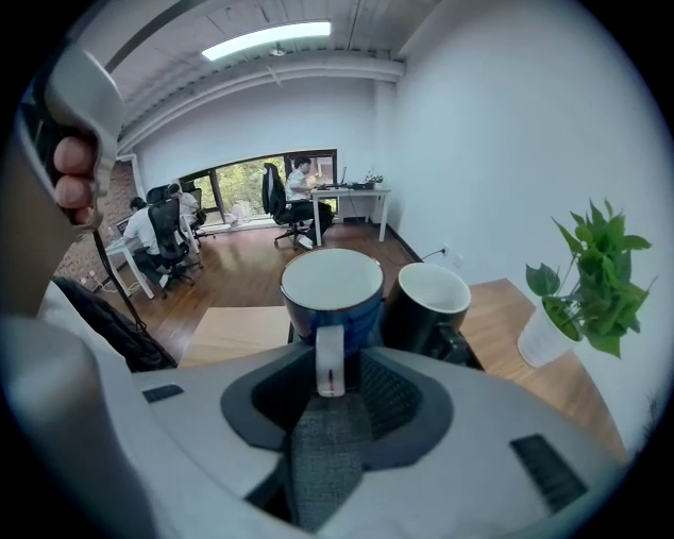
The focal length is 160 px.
<question>black cup visible?</question>
<answer>Yes.</answer>
<question>Depth estimate for the spot at pixel (240, 341), please. [centimetres] Tell me briefly.</question>
<answer>24 cm or so.</answer>
